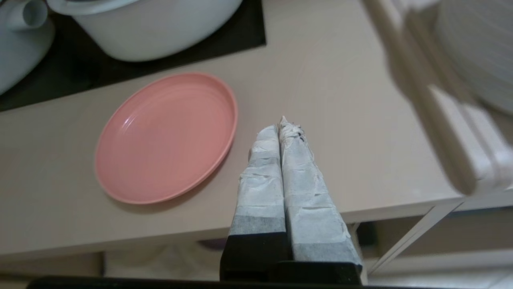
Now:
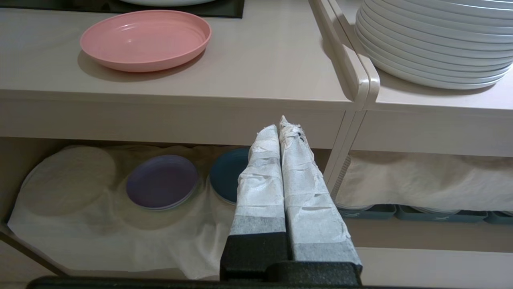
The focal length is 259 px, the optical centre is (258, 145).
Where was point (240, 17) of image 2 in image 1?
[264, 42]
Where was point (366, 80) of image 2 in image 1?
[486, 160]
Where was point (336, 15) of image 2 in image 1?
[402, 12]
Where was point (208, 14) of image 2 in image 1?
[224, 49]
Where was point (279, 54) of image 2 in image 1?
[333, 111]
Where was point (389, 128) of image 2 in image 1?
out of view
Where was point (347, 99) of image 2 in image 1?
[453, 192]
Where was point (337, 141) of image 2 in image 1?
[436, 212]
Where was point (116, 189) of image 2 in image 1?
hidden
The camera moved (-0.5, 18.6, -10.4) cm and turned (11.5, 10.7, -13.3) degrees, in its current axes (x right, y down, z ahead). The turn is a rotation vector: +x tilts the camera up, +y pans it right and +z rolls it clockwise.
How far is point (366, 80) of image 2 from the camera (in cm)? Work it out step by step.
Same point in image 1: (486, 160)
Lens distortion: small
Corrected for the turn = (486, 160) rotated by (-11.5, -10.7, 13.3) degrees = (406, 251)
Disparity in y = 251 - 80 = 171 px
Pixels from centre = 251 - 145 = 106 px
Depth = (focal length * move down - pixels from centre * move ahead) / disparity = (259 * 18.6 - 106 * (-10.4)) / 171 = (4817.4 - (-1102.4)) / 171 = 5919.8 / 171 = 34.6 cm
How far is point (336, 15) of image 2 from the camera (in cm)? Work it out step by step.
Same point in image 1: (402, 12)
Lens distortion: small
Corrected for the turn = (402, 12) rotated by (-11.5, -10.7, 13.3) degrees = (354, 105)
Disparity in y = 105 - 15 = 90 px
Pixels from centre = 105 - 145 = -40 px
Depth = (focal length * move down - pixels from centre * move ahead) / disparity = (259 * 18.6 - (-40) * (-10.4)) / 90 = (4817.4 - 416) / 90 = 4401.4 / 90 = 48.9 cm
